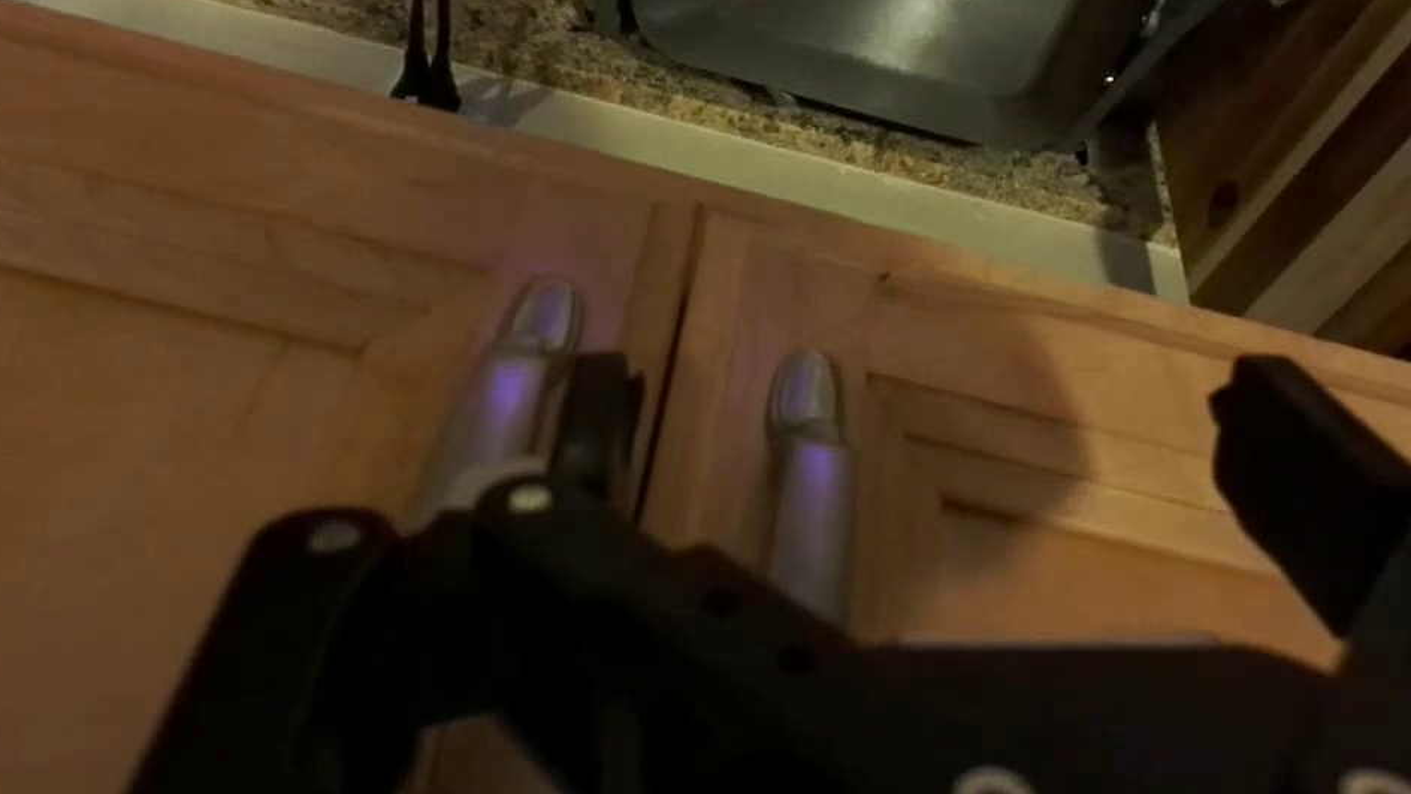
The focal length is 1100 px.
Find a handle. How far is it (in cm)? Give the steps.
Location: (801, 405)
Edge pixels: (777, 487), (853, 487)
Size in pixels = 853 - 777 = 76 px
Real size: about 1.4 cm
Distance = focal length * real size / size in pixels = 1100 * 1.4 / 76 = 20.3 cm
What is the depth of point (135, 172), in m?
0.22
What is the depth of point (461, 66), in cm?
73.7
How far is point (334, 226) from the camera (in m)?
0.22
